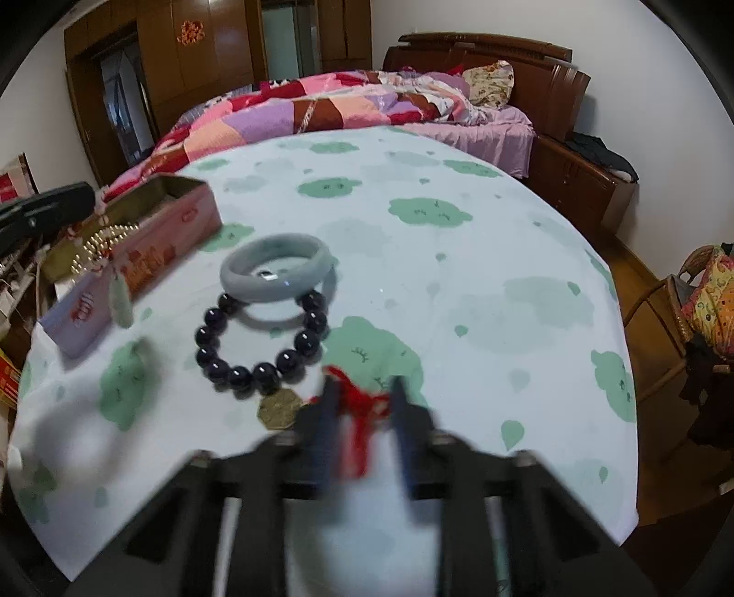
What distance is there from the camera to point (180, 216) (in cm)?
19.9

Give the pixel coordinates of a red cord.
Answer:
[363, 404]

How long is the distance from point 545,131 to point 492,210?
1.536 meters

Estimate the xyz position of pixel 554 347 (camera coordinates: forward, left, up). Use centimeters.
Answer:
(13.0, -11.1, -1.9)

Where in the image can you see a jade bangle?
(275,271)

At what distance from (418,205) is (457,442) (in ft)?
0.693

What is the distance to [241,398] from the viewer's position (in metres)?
0.133

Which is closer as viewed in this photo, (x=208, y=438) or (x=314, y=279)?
(x=208, y=438)

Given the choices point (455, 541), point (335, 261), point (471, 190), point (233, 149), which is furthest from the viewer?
point (233, 149)

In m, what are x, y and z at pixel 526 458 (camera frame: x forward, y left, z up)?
(0.063, -0.049, -0.042)

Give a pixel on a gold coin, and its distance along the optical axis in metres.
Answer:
(280, 409), 0.129 metres

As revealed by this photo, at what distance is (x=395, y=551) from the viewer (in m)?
0.080

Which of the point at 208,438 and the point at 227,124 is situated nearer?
the point at 208,438

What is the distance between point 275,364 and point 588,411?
172mm

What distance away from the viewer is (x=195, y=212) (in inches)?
8.28

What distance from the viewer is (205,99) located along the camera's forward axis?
6.858 feet

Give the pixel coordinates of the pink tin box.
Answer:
(175, 230)

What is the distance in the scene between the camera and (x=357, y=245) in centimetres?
20.5

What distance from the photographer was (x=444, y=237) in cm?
20.4

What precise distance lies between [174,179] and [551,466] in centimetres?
41.3

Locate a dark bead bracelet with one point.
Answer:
(239,374)

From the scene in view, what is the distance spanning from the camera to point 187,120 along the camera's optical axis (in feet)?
3.894
